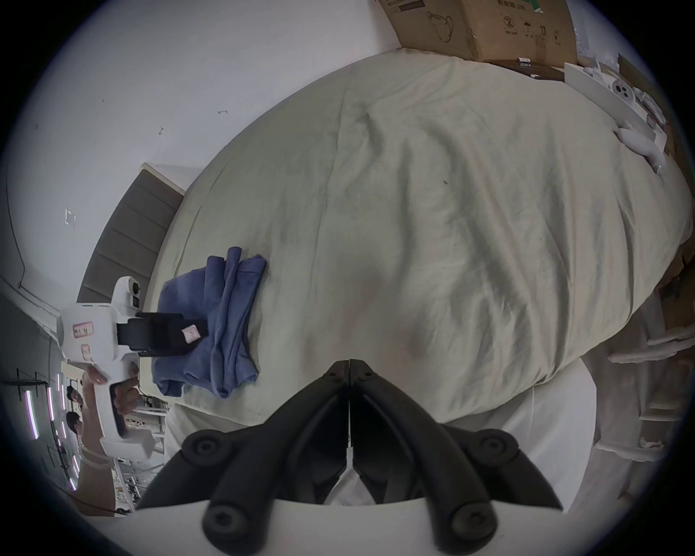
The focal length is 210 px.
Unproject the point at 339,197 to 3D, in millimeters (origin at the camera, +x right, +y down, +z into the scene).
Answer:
(-9, -93, 226)

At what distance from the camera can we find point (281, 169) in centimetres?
33.0

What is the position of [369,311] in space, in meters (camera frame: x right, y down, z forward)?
(0.018, 0.027, 0.163)

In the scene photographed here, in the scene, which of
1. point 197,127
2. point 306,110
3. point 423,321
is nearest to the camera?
point 423,321

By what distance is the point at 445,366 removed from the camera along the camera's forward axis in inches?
4.84

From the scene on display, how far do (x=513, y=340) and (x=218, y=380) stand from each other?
0.286 m

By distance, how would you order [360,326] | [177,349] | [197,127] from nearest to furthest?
[360,326] < [177,349] < [197,127]

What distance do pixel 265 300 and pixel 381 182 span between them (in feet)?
0.605

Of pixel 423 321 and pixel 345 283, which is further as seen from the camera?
pixel 345 283

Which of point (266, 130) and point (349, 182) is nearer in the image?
point (349, 182)

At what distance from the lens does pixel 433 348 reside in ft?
0.431

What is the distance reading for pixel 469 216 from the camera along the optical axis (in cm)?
15.0

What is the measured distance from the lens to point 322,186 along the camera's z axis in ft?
0.818

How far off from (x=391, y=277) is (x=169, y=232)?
112.3 cm

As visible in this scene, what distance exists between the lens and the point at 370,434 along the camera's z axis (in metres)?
0.072

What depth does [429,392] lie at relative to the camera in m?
0.122

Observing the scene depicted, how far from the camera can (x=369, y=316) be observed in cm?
16.1

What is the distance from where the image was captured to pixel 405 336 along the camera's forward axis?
14.3 centimetres

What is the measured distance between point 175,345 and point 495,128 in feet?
1.597

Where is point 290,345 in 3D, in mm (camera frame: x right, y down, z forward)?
(-54, 64, 185)

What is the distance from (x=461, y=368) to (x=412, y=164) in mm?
203

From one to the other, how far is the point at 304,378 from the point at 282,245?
0.504 feet

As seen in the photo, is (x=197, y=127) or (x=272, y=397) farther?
(x=197, y=127)
